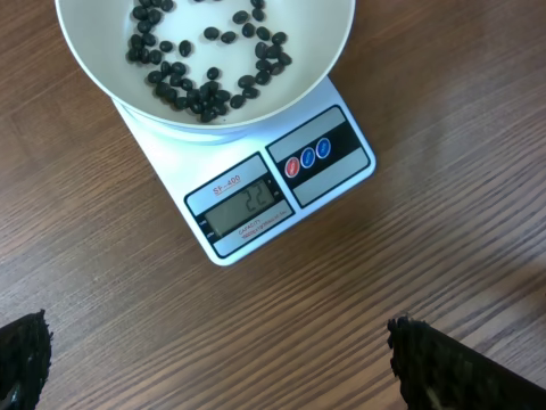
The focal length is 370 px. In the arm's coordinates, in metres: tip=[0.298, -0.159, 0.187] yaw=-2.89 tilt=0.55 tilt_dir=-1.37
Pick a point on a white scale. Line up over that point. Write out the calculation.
White scale: pixel (270, 195)
Spot straight below the gripper: (220, 272)
Offset right in the picture: about 0.037 m
Offset up in the picture: about 0.060 m
Picture right, in the arm's axes = (cos(yaw), sin(yaw)) = (cos(-2.89), sin(-2.89)) = (-0.969, -0.249)
Picture up, in the arm's axes = (-sin(yaw), cos(yaw)) = (0.249, -0.969)
Move = offset right * picture right + offset up * picture up = 0.037 * (-0.969, -0.249) + 0.060 * (0.249, -0.969) = (-0.021, -0.067) m
New position = tip + move = (0.298, -0.159) + (-0.021, -0.067) = (0.277, -0.226) m
Length of the move = sqrt((-0.021)^2 + (-0.067)^2) = 0.070 m
Already lined up (within 0.02 m)? 0.070 >= 0.02, so no
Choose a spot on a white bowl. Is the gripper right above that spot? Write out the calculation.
White bowl: pixel (205, 68)
Spot straight below the gripper: (220, 272)
Offset right in the picture: about -0.013 m
Offset up in the picture: about 0.148 m
Picture right, in the arm's axes = (cos(yaw), sin(yaw)) = (cos(-2.89), sin(-2.89)) = (-0.969, -0.249)
Picture up, in the arm's axes = (-sin(yaw), cos(yaw)) = (0.249, -0.969)
Move = offset right * picture right + offset up * picture up = -0.013 * (-0.969, -0.249) + 0.148 * (0.249, -0.969) = (0.049, -0.140) m
New position = tip + move = (0.298, -0.159) + (0.049, -0.140) = (0.347, -0.299) m
Length of the move = sqrt(0.049^2 + (-0.140)^2) = 0.148 m
Lined up (within 0.02 m)? 0.148 >= 0.02, so no
